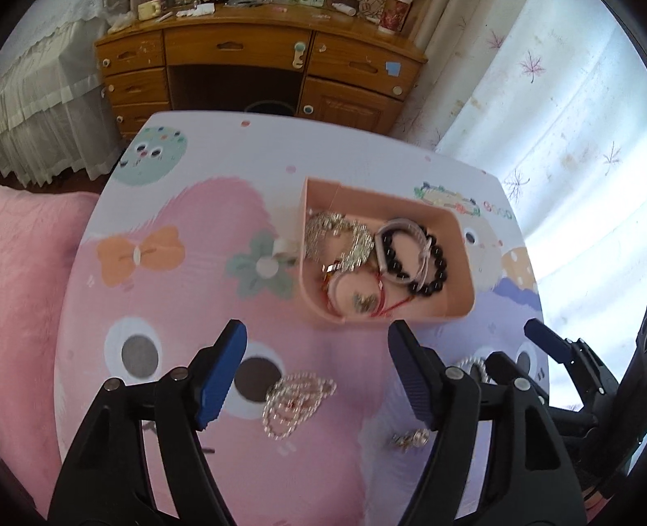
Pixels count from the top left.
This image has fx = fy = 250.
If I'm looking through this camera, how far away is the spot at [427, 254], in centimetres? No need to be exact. Its depth is about 24 cm.
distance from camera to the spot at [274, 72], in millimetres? It's about 616 mm away.
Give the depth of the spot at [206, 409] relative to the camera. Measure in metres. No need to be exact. Looks like 0.07 m.
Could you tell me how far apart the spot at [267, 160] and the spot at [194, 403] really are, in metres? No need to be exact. approx 0.29 m
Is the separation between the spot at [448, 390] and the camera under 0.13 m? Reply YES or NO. YES
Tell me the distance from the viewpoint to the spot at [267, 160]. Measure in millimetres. Somewhere near 293 mm.
